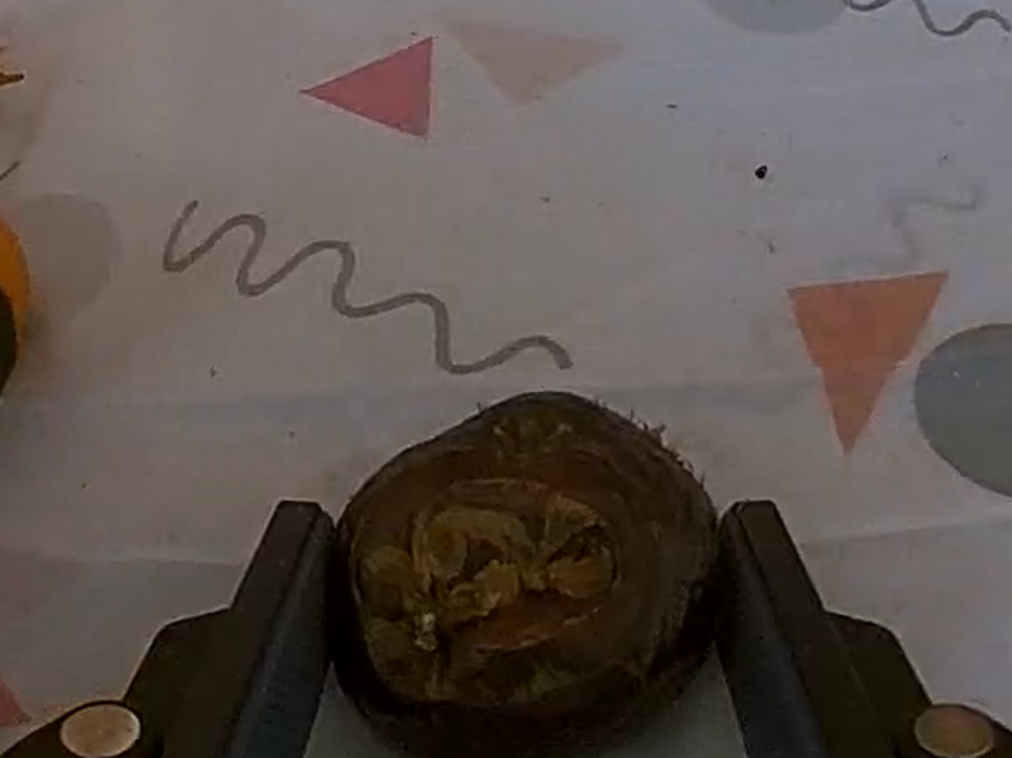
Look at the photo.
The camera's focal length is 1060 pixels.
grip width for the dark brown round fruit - 4.1 cm.
